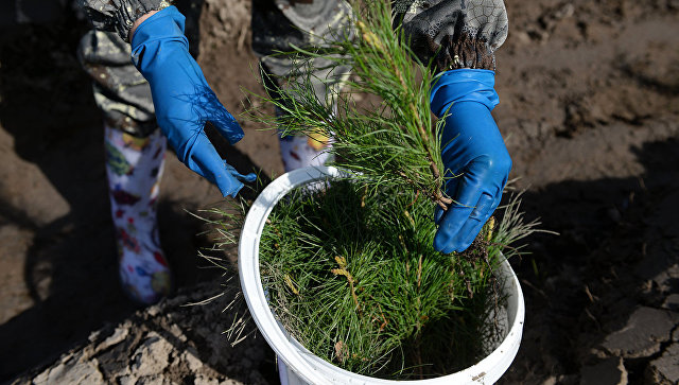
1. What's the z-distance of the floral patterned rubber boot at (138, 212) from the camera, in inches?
52.2 inches.
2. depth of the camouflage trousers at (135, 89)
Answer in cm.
120.2 centimeters.
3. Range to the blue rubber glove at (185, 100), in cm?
92.0 centimeters.
